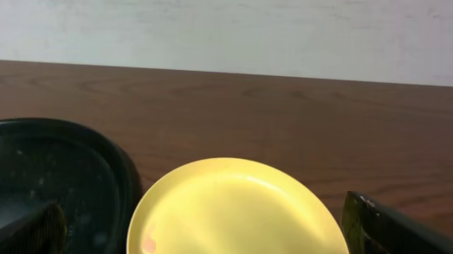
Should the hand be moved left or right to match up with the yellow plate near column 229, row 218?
right
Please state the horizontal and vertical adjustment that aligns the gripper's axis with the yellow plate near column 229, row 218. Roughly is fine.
33 millimeters right and 135 millimeters down
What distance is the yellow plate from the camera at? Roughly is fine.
~277 millimeters
